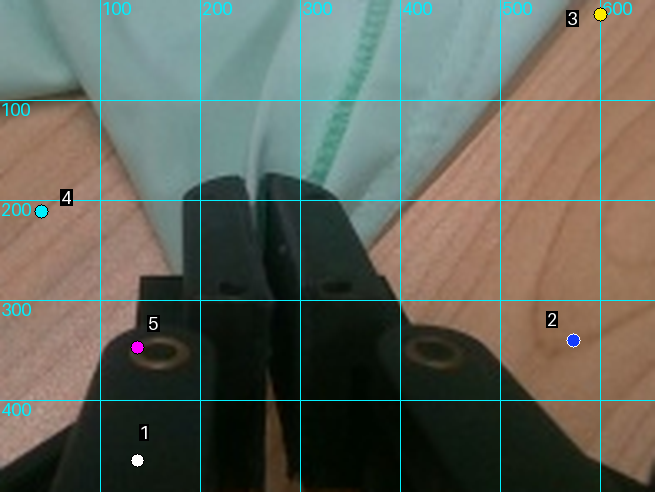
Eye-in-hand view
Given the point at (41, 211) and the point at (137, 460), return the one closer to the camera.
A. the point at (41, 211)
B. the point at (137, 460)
B. the point at (137, 460)
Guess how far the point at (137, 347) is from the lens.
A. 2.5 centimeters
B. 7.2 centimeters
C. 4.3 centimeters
B. 7.2 centimeters
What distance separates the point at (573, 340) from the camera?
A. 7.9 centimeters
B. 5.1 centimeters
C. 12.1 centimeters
C. 12.1 centimeters
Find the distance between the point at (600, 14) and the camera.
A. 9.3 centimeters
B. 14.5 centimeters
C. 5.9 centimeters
B. 14.5 centimeters
